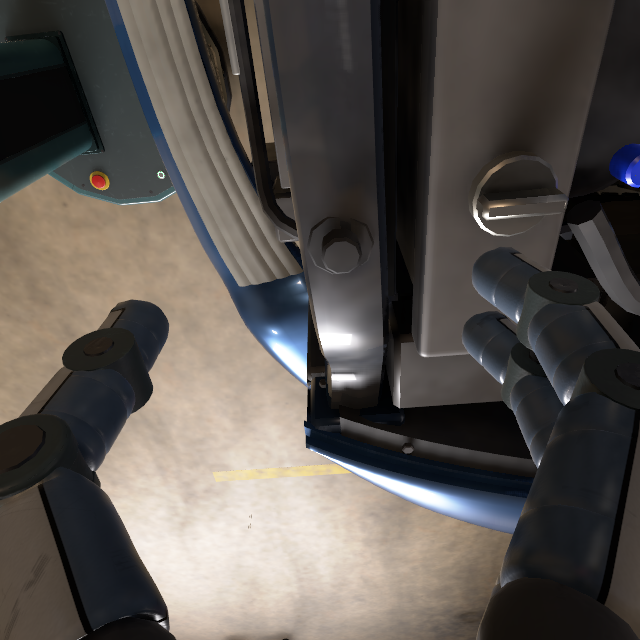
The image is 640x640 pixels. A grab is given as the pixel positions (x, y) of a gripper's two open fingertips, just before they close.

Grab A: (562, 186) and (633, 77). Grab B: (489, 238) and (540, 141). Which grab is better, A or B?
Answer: B

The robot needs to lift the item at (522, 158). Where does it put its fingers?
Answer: [[463, 233], [555, 142]]

